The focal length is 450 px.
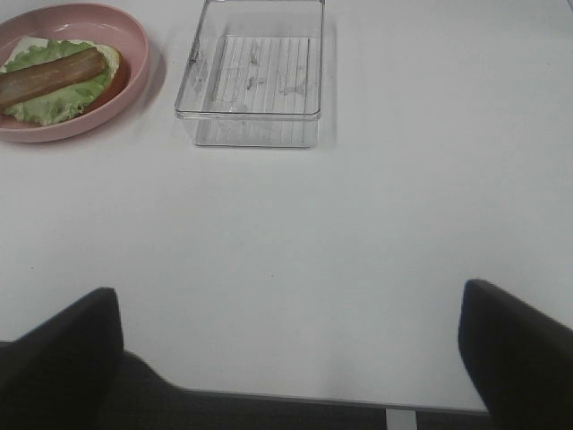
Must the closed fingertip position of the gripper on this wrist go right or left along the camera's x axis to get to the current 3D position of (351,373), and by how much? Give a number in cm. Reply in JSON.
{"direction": "right", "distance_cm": 4.5}

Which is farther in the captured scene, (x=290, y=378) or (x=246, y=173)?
(x=246, y=173)

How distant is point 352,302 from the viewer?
1.117 feet

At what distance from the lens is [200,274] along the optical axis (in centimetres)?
36.0

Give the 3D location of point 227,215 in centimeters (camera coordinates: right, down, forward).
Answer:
(-5.1, 1.5, 39.0)

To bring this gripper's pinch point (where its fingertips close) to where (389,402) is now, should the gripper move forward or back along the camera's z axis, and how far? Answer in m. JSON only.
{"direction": "forward", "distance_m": 0.181}

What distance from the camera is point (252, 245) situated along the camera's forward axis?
1.223 ft

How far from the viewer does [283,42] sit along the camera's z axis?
1.716ft

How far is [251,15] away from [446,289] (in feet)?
1.260

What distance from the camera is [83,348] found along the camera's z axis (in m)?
0.098

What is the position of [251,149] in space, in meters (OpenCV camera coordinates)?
(-0.034, -0.047, 0.432)

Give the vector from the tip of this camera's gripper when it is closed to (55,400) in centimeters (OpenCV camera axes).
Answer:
(-4.5, 0.8, -3.3)

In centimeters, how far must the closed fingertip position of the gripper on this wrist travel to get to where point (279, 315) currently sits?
22.5

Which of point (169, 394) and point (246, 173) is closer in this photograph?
point (169, 394)

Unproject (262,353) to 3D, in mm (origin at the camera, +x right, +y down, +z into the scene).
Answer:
(-17, 112, 323)

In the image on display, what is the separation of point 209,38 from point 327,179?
0.740 ft

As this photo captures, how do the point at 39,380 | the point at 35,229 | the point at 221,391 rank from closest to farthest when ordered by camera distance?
the point at 39,380 < the point at 221,391 < the point at 35,229

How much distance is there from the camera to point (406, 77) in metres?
0.477

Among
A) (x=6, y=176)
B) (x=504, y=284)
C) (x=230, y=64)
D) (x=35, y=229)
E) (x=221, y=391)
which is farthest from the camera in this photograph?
(x=230, y=64)

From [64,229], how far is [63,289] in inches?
2.25

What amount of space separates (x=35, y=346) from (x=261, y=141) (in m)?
0.350

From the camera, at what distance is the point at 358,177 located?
1.331 ft

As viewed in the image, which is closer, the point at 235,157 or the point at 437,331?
the point at 437,331

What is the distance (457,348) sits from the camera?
0.318 m

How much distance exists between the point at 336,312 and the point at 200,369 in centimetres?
10.6

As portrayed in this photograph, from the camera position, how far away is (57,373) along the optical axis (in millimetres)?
88

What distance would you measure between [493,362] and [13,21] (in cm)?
60.1
